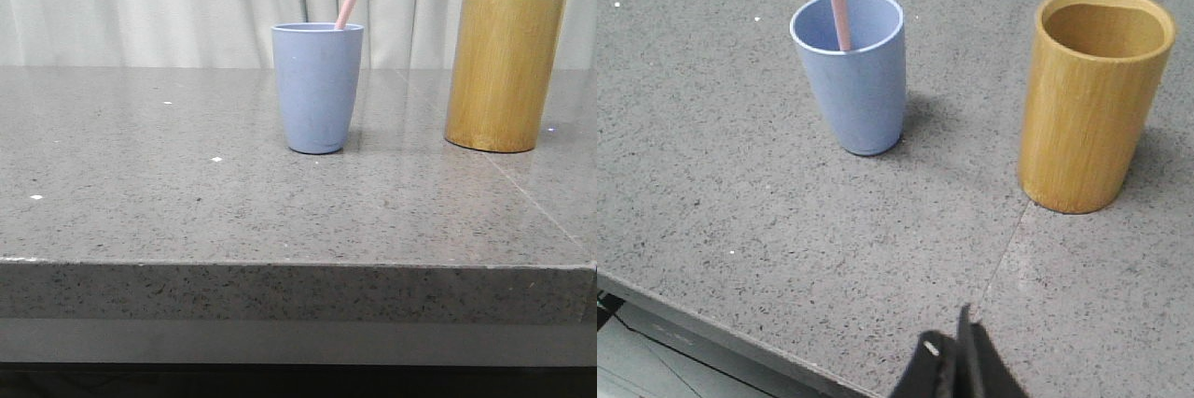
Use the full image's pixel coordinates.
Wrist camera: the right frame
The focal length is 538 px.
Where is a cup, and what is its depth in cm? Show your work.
Location: (855, 71)
Edges: (808, 74), (906, 71)
Size in pixels = sqrt((906 - 808)^2 + (74 - 71)^2) = 98 px
Real size: about 6.9 cm
Depth = focal length * real size / size in pixels = 538 * 6.9 / 98 = 37.9 cm
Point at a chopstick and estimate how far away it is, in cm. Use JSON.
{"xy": [836, 8], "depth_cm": 31.5}
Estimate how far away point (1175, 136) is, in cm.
44.7
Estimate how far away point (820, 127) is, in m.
0.466
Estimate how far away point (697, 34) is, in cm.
56.0
